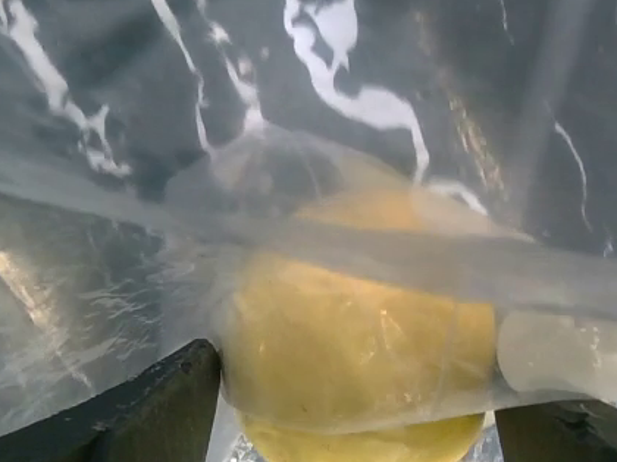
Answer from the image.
Check whether the yellow fruit near column 363, row 354 sits less than 11 millimeters away from the jaw tips. Return a boolean.
False
